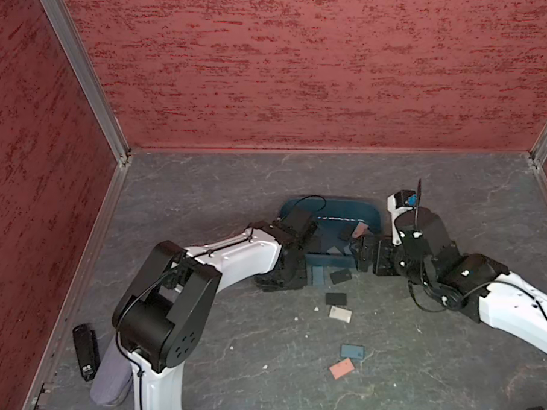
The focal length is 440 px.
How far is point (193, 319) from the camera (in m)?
0.506
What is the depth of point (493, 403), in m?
0.825
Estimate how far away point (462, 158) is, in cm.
122.9
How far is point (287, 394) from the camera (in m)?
0.832
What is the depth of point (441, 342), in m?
0.899
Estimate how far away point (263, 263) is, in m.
0.660
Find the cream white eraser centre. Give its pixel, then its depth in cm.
(339, 312), 92.7 cm
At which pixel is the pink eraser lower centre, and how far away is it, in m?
(345, 367), 0.854 m
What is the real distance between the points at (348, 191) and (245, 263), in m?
0.573
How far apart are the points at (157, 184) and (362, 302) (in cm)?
61.6
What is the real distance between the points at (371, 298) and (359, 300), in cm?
2.9
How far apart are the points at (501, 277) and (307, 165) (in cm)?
71.2
